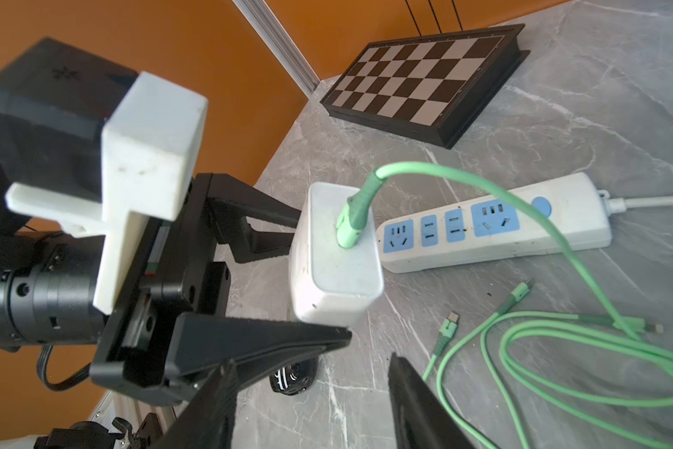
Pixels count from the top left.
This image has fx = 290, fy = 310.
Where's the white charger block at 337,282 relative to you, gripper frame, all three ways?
Go 0.8cm right, 1.5cm up and 2.5cm forward.
